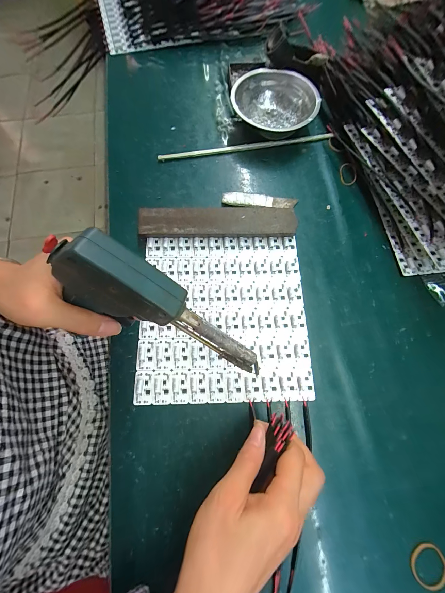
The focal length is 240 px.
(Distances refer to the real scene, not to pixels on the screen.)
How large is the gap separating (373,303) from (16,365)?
1.309 feet

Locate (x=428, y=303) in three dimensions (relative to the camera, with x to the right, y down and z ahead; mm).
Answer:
(258, 9, 295)

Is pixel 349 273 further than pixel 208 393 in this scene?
Yes

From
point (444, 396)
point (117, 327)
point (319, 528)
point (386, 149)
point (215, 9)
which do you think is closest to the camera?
point (117, 327)

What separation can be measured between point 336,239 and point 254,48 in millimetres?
413

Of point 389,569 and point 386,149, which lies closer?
point 389,569

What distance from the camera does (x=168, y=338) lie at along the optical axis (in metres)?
0.28

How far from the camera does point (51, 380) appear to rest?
26.0cm

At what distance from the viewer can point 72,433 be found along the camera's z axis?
0.27 meters

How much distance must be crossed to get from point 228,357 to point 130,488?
0.16 meters

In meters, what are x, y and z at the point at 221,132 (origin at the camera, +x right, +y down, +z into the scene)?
(-0.002, -0.257, 0.370)

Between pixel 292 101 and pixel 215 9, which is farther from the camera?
pixel 215 9

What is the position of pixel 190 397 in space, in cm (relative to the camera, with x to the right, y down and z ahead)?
(-3.6, 11.0, 25.8)

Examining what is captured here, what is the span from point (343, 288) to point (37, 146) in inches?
66.60

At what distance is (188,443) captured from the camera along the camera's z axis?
0.24m

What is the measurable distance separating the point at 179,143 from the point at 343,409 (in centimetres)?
42.2

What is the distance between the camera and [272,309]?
0.29 metres

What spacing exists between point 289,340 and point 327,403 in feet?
0.26

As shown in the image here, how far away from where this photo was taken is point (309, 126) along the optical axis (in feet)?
1.21

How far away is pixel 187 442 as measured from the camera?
245 millimetres

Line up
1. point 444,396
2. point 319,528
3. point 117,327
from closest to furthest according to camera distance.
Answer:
point 117,327
point 319,528
point 444,396

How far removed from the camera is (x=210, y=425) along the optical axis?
9.86 inches

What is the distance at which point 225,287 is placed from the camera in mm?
296
